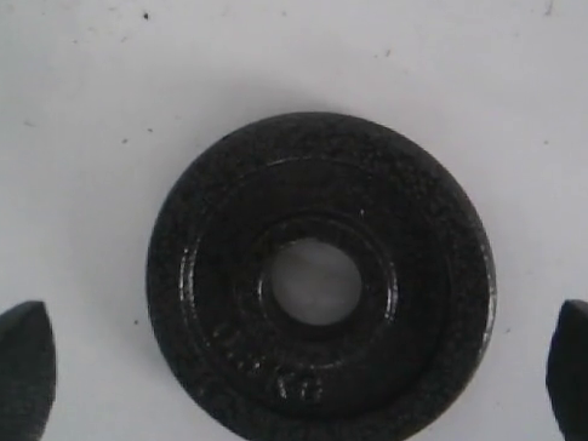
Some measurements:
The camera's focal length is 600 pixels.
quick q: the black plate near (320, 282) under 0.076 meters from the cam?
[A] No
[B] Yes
[A] No
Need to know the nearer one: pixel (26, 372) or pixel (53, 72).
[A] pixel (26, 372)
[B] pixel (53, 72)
[A] pixel (26, 372)
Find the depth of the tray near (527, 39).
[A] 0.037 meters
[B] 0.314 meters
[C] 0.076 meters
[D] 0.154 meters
[D] 0.154 meters
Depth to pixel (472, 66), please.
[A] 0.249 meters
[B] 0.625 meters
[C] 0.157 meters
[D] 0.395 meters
[C] 0.157 meters
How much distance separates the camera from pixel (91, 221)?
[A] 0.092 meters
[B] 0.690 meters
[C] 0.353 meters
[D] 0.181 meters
[D] 0.181 meters
